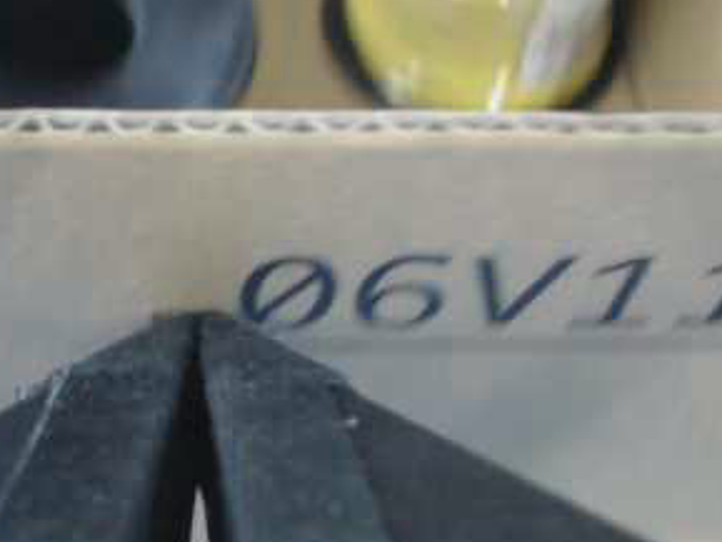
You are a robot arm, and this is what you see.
1. Camera-to-spot at pixel (336, 535) range? (in centimetres) Format: JSON
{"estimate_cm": 10}
2. Camera-to-spot at pixel (136, 365) range? (in centimetres) Format: JSON
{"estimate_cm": 14}
3. Camera-to-spot at pixel (253, 483) range? (in centimetres) Format: JSON
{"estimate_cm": 11}
4. Camera-to-spot at pixel (256, 488) range? (in centimetres) Format: JSON
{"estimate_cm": 10}
5. Camera-to-spot at pixel (53, 440) range? (in centimetres) Format: JSON
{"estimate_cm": 12}
6. Camera-to-spot at pixel (48, 428) range? (in centimetres) Format: JSON
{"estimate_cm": 12}
7. The spot at pixel (336, 535) to the spot at pixel (276, 403), how far? (in centimetres) Format: JSON
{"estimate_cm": 3}
8. What's the camera's distance to the spot at pixel (276, 403)? (in centimetres) Format: JSON
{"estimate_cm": 13}
